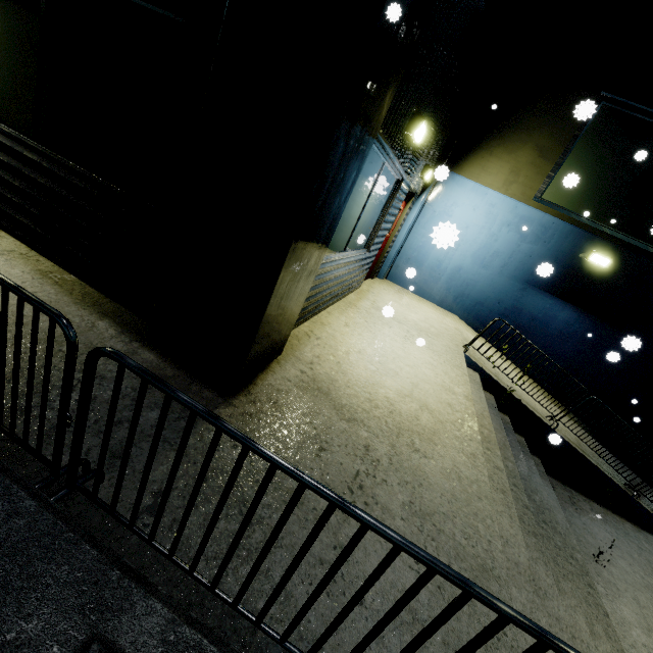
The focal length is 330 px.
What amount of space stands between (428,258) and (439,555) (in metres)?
8.88

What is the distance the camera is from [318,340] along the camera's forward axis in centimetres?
448

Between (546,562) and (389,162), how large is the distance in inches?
205

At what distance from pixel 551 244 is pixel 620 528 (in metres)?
6.69

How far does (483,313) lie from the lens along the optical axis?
991 cm

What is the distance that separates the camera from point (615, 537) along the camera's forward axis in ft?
19.9

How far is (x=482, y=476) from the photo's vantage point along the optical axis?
3.30 m

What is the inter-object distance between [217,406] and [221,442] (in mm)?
362

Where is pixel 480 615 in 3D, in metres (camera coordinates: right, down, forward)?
(0.95, 1.79, 2.02)

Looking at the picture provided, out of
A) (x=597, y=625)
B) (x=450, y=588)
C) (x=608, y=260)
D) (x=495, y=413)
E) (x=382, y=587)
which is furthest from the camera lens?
(x=608, y=260)

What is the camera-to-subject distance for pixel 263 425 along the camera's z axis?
265 centimetres

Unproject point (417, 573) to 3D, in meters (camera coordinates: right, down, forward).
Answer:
(0.58, 1.58, 2.09)

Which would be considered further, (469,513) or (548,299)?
(548,299)

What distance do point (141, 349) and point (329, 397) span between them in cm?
181

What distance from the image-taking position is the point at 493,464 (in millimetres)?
4086

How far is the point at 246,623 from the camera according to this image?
1.51 m

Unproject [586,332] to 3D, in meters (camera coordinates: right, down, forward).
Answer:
(7.29, 0.16, 9.16)

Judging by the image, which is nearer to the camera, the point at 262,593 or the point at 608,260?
the point at 262,593

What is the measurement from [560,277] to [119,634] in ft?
36.0

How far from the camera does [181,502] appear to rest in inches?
73.3

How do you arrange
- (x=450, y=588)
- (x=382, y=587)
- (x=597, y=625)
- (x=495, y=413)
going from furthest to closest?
1. (x=495, y=413)
2. (x=597, y=625)
3. (x=450, y=588)
4. (x=382, y=587)

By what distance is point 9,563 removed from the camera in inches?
41.1
